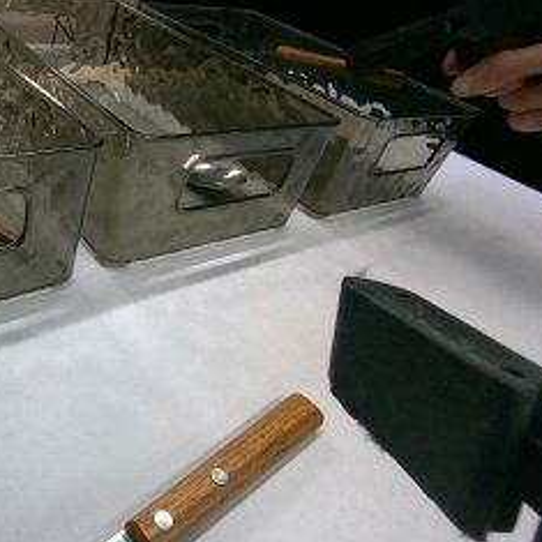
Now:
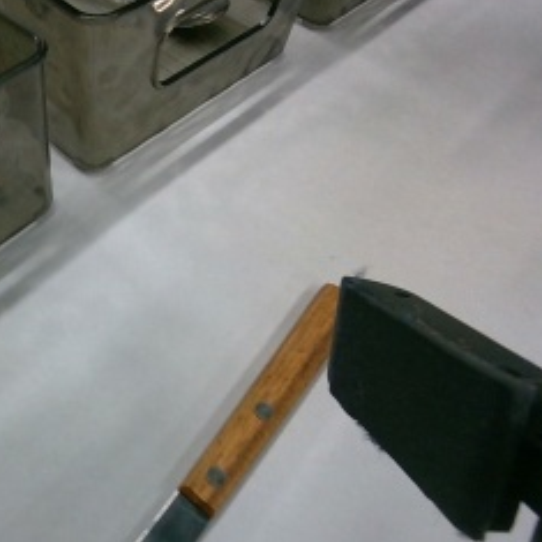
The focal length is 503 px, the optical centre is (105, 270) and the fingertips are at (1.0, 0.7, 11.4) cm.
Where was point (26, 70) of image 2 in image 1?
[83, 151]
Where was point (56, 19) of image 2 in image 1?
[111, 134]
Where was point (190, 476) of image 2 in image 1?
[140, 514]
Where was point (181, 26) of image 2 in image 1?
[201, 185]
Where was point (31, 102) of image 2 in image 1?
[78, 182]
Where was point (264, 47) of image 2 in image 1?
[268, 215]
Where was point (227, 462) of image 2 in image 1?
[177, 510]
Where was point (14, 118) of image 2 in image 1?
[59, 196]
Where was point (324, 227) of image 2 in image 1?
[299, 354]
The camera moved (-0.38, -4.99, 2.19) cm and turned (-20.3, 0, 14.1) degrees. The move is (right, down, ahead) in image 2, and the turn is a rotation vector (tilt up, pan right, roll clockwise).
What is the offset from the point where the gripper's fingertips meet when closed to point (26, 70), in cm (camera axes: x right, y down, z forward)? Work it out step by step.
Same point in image 1: (83, 151)
Lens distortion: small
Without the rotation = (83, 151) rotated by (20.3, 0, -14.1) degrees = (22, -51)
Shift in y = -51 - 70 = -121 px
Pixels from centre = -51 - 270 = -321 px
Depth = (focal length * move down - pixels from centre * move ahead) / shift = (503 * (-4.99) - (-321) * 2.19) / (-121) = (-2509.97 - (-702.99)) / (-121) = -1806.98 / (-121) = 14.9 cm
Right of the camera = (x - centre x) * depth / focal length = (26 - 105) * 14.9 / 503 = -2.3 cm
Down from the camera = (y - centre y) * depth / focal length = (70 - 270) * 14.9 / 503 = -5.9 cm
Offset = (right, down, depth) - fingertips = (-2.3, -5.9, 14.9) - (1.0, 0.7, 11.4) = (-3.3, -6.6, 3.5) cm
Between the fingers? no
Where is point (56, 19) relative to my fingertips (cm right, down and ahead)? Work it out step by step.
Same point in image 1: (111, 134)
Lens distortion: small
Without the rotation = (111, 134) rotated by (20.3, 0, -14.1) degrees = (48, -82)
Shift in y = -82 - 19 = -101 px
Pixels from centre = -82 - 270 = -352 px
Depth = (focal length * move down - pixels from centre * move ahead) / shift = (503 * (-4.99) - (-352) * 2.19) / (-101) = (-2509.97 - (-770.88)) / (-101) = -1739.09 / (-101) = 17.2 cm
Right of the camera = (x - centre x) * depth / focal length = (56 - 105) * 17.2 / 503 = -1.7 cm
Down from the camera = (y - centre y) * depth / focal length = (19 - 270) * 17.2 / 503 = -8.6 cm
Offset = (right, down, depth) - fingertips = (-1.7, -8.6, 17.2) - (1.0, 0.7, 11.4) = (-2.7, -9.3, 5.8) cm
Between the fingers? no
